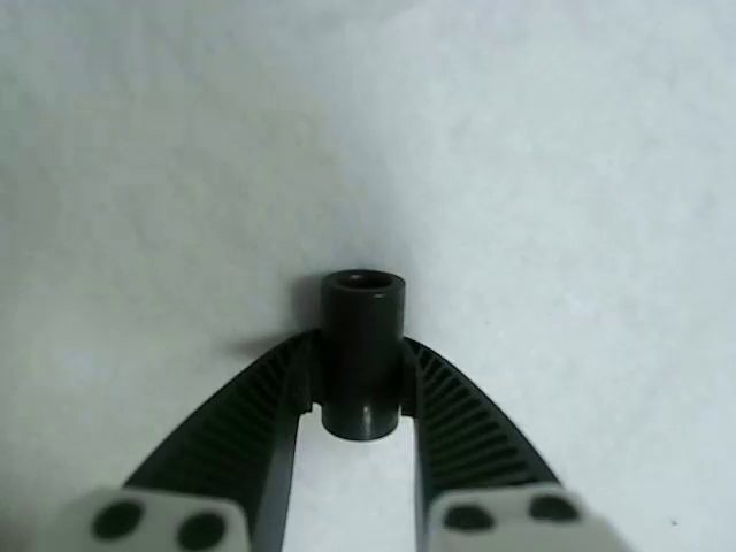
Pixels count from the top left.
the black sleeve located at 365,346 or pixel 202,482 nearer camera: pixel 202,482
closer: pixel 347,520 or pixel 286,178: pixel 286,178
real distance pixel 511,365 to the black sleeve located at 365,346: 0.056 m
pixel 462,40 observed depth: 0.127 m
real distance pixel 347,520 to pixel 462,40: 0.149 m
pixel 375,345 z-depth: 0.125 m
camera-nearest of pixel 460,29 and pixel 511,365: pixel 460,29
